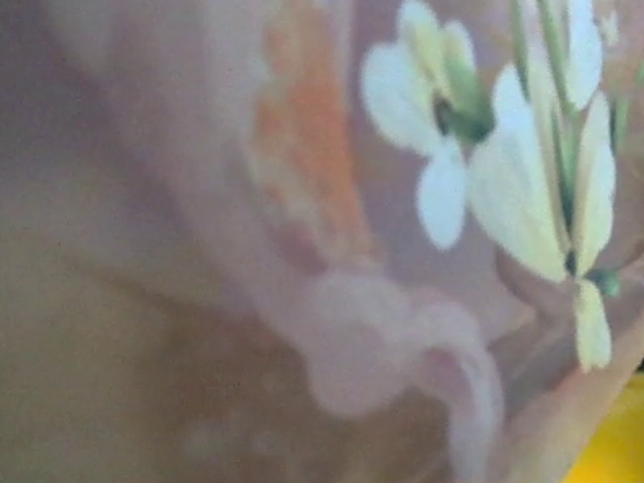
Q1. Order the point at (599, 13) and the point at (380, 403) by distance to the camera: which is closest?
A1. the point at (380, 403)

Q2. The point at (638, 46) is further than the point at (2, 175) by how much?
A2. about 0.048 m

Q3. Is the gap between the camera and the point at (106, 13) smaller than 0.06 m? (yes/no)
A3. yes

Q4. Where along the depth axis is the point at (592, 369), counting from the camera?
A4. about 0.076 m

